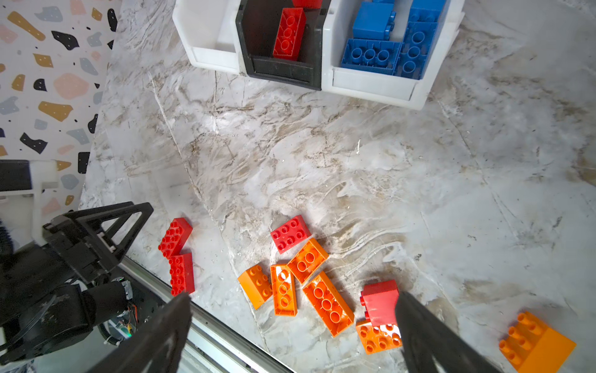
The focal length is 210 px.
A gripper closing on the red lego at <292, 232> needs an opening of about 3.1 cm.
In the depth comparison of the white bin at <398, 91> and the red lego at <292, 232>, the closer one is the white bin.
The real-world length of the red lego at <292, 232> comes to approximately 5.1 cm.
